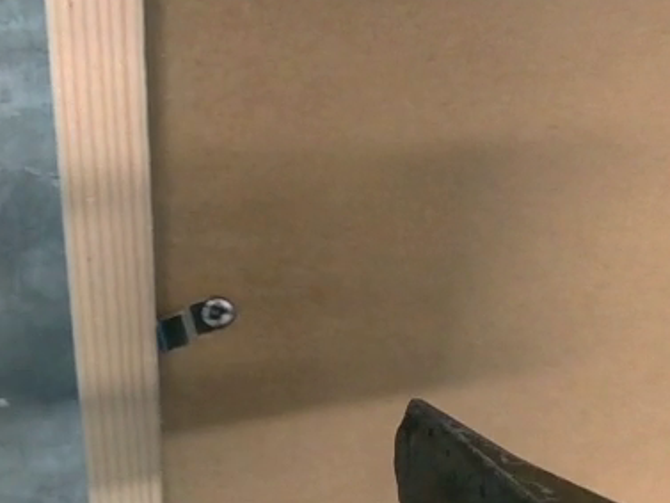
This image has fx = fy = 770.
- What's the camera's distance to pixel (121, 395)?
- approximately 155 mm
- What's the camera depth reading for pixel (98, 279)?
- approximately 144 mm
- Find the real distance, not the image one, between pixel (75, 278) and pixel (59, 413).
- approximately 37 mm
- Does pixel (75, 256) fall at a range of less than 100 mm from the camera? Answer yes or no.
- no
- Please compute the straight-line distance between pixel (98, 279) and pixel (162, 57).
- approximately 43 mm
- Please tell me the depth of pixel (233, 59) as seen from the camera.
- approximately 145 mm
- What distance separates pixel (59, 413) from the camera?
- approximately 160 mm
